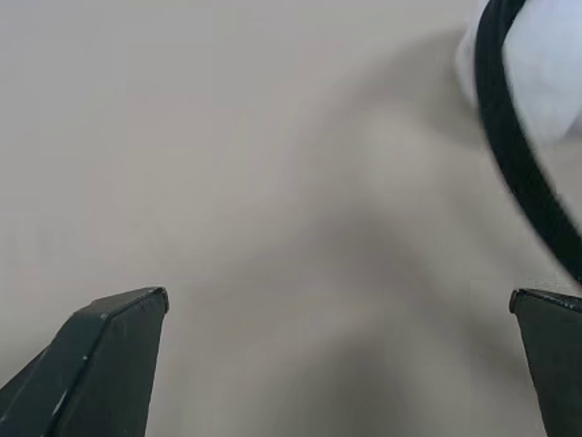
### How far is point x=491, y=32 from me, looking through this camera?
Approximately 13.8 cm.

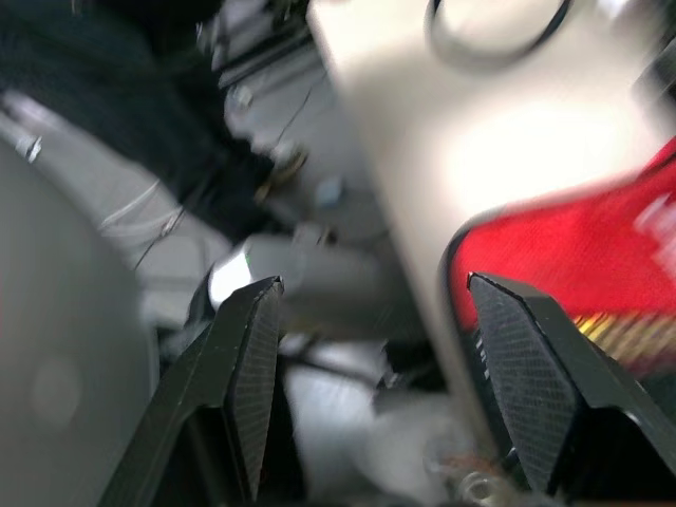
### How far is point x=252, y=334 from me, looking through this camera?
Approximately 7.6 cm.

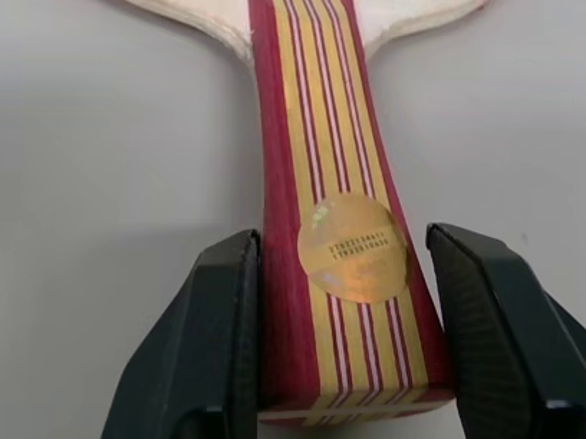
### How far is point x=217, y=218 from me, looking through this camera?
Approximately 12.0 cm.

